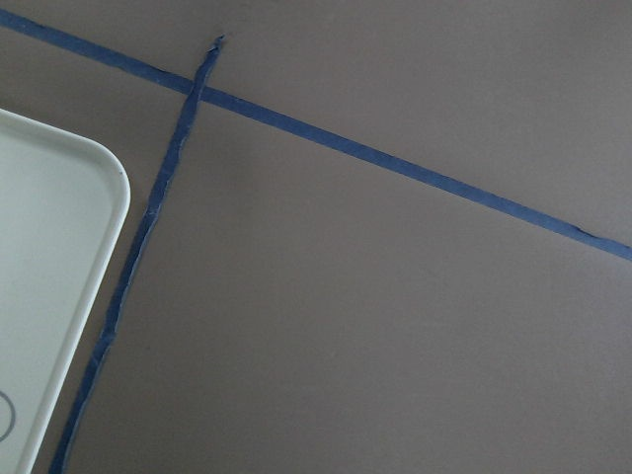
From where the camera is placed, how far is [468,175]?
329 millimetres

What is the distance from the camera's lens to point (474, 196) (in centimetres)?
32.9

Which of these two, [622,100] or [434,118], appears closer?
[434,118]

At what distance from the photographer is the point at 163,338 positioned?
28.9 cm

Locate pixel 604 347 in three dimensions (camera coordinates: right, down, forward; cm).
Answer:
(21.7, 8.1, 34.4)

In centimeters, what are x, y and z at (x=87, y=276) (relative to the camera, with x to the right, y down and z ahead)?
(-13.9, 2.2, 27.8)

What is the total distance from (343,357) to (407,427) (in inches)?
2.62

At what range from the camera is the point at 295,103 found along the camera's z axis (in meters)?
0.31

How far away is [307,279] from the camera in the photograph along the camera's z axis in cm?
30.6

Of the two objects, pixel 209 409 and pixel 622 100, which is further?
pixel 622 100

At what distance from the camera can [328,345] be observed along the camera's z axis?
12.10 inches

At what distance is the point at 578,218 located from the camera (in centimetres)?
34.3

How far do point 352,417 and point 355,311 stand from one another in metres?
0.07

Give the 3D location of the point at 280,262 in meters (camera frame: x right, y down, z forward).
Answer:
(-0.023, 0.015, 0.303)

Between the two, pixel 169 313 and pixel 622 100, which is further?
pixel 622 100

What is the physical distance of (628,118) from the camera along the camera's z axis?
1.159ft

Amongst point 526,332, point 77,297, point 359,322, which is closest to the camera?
point 77,297

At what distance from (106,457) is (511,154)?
0.34 meters

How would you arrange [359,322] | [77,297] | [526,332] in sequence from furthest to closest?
[526,332], [359,322], [77,297]

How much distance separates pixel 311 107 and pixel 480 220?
0.472ft

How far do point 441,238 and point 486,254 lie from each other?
0.04 metres

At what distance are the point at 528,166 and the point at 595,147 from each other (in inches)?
2.34

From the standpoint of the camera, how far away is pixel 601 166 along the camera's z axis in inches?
13.70
